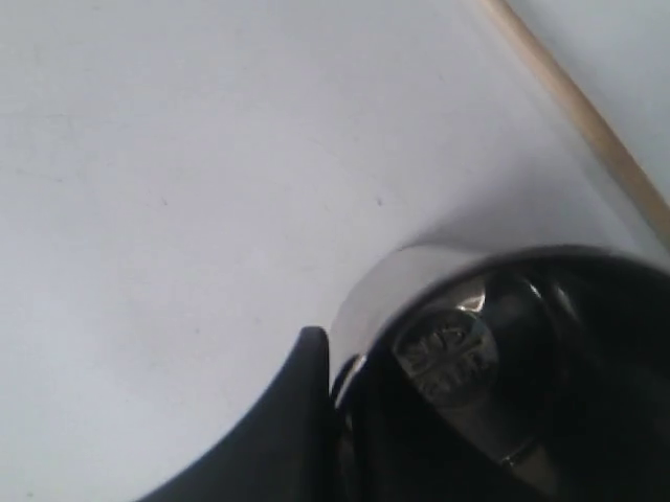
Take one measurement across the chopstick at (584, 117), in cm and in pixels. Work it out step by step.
True size ≈ 1.0 cm
Opposite edges: (574, 125), (596, 109)
Size in the image = √((596 - 574)² + (125 - 109)²) = 27 px
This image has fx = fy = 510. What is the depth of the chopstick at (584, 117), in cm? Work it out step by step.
Depth = focal length × true size / size in the image = 510 × 1.0 / 27 = 18.9 cm
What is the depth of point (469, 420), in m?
0.157
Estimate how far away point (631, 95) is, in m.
0.184
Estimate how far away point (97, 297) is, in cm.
15.3
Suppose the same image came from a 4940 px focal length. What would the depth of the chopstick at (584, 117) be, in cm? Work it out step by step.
Depth = focal length × true size / size in the image = 4940 × 1.0 / 27 = 183.0 cm
